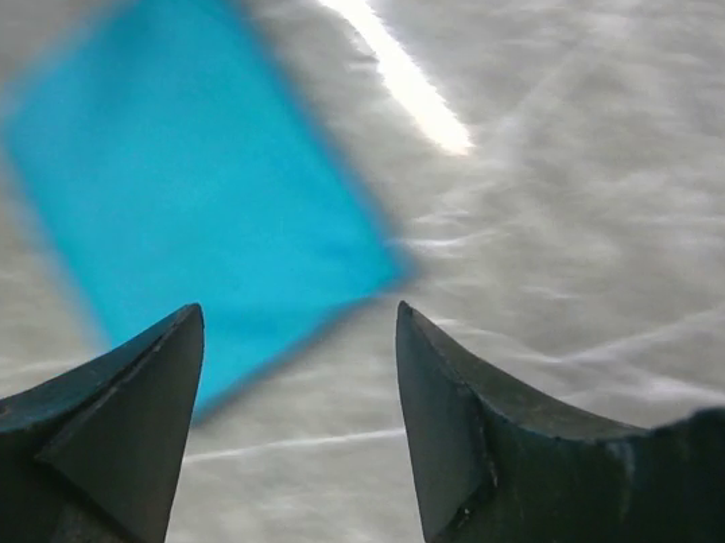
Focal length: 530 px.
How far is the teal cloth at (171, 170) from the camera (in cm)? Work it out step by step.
True size ≈ 25.5 cm
Edge pixels: (78, 32), (291, 347)
Size in the image = √((291 - 78)² + (347 - 32)²) = 380 px
Depth = focal length × true size / size in the image = 530 × 25.5 / 380 = 35.6 cm
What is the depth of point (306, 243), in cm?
31.5
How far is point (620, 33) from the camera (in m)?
0.258
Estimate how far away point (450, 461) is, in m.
0.086
